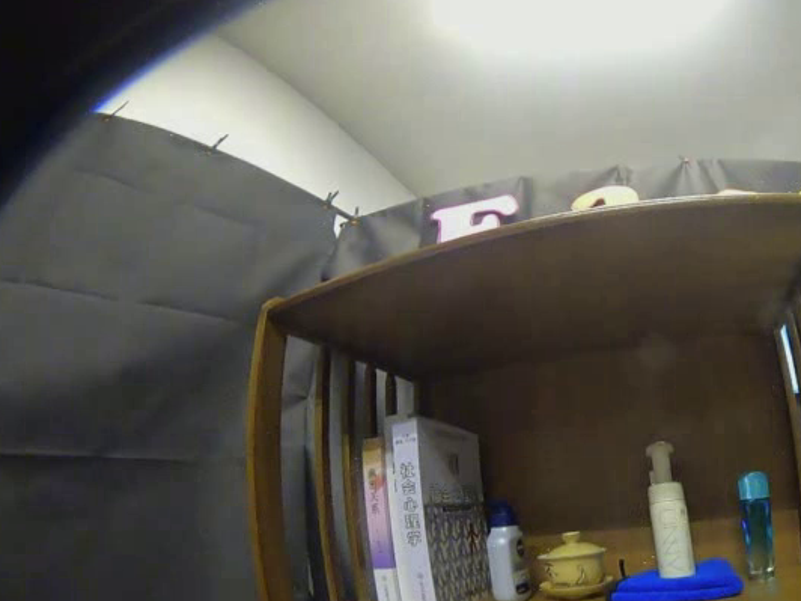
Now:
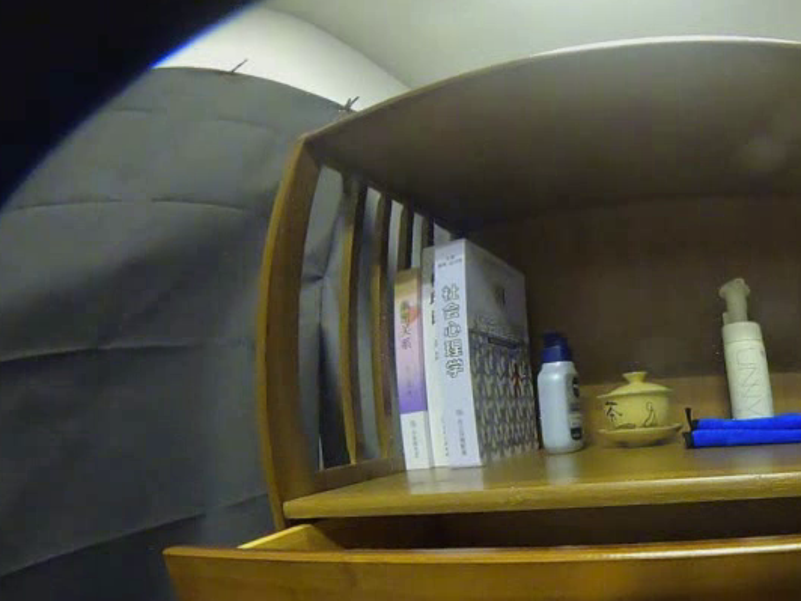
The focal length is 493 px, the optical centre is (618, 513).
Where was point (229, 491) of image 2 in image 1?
[227, 599]
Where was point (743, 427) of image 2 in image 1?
[656, 588]
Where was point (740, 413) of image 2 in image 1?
[663, 567]
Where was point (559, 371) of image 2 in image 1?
[505, 535]
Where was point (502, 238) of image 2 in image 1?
[459, 391]
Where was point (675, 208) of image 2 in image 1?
[611, 360]
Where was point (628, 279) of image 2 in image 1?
[570, 433]
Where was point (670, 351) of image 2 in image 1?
[611, 497]
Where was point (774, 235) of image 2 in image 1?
[702, 381]
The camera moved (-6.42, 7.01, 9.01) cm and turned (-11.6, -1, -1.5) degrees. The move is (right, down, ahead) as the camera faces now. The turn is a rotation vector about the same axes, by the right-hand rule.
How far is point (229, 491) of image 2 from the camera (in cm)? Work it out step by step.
In image 1: (227, 599)
Lens distortion: too large to triangulate
Depth: about 70.5 cm
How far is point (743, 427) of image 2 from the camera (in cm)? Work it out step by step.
In image 1: (656, 588)
Lens distortion: too large to triangulate
Depth: about 42.2 cm
